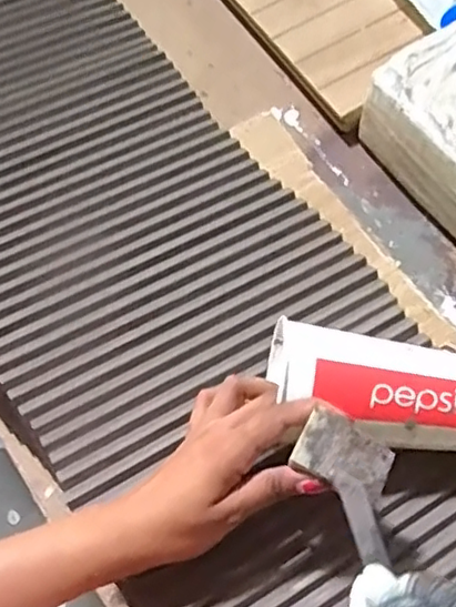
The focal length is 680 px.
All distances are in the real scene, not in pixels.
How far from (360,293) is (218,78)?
0.367 m

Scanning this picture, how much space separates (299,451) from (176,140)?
340 millimetres

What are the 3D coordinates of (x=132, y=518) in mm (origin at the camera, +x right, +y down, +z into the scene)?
(-58, 132, 407)

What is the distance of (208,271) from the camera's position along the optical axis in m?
0.562

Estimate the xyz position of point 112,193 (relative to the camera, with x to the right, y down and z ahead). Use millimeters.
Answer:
(-100, -93, 603)

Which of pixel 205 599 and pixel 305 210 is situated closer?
pixel 205 599

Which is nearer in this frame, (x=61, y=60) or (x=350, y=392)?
(x=350, y=392)

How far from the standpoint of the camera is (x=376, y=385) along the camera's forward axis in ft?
1.416

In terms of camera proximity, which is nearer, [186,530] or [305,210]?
[186,530]

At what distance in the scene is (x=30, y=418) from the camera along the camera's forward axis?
1.622ft

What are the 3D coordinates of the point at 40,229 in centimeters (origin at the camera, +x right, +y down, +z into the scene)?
(-15.8, -6.1, 58.4)

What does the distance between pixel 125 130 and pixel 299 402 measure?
334 millimetres

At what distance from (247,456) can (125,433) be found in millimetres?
129

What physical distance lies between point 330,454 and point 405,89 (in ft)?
1.338

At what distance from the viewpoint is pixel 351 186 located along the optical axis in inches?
29.03

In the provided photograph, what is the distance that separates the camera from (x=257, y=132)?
2.505 feet

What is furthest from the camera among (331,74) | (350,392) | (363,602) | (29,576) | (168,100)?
(331,74)

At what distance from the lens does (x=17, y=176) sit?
606 millimetres

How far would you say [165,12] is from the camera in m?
0.838

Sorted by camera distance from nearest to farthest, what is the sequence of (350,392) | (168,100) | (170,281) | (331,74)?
(350,392) < (170,281) < (168,100) < (331,74)

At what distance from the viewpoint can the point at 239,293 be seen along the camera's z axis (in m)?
0.555

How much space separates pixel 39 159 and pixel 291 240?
0.767 feet

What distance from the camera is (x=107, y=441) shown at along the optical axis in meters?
0.494
